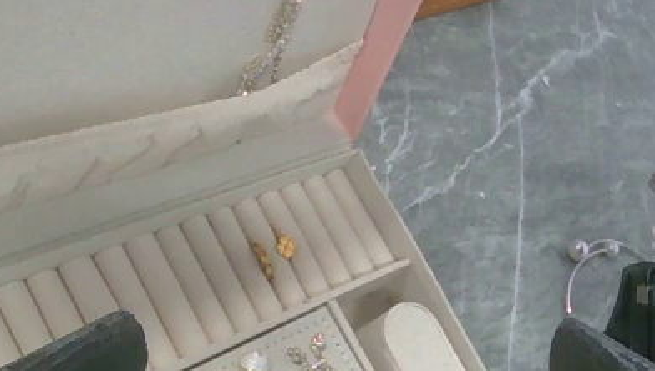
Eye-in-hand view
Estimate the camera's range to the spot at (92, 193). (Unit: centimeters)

30.3

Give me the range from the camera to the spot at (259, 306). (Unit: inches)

13.1

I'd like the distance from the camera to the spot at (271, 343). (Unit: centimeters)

32.0

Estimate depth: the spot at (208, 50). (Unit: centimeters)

29.0

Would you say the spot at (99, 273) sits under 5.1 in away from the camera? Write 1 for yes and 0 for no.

0

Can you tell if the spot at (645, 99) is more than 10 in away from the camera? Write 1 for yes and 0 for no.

1

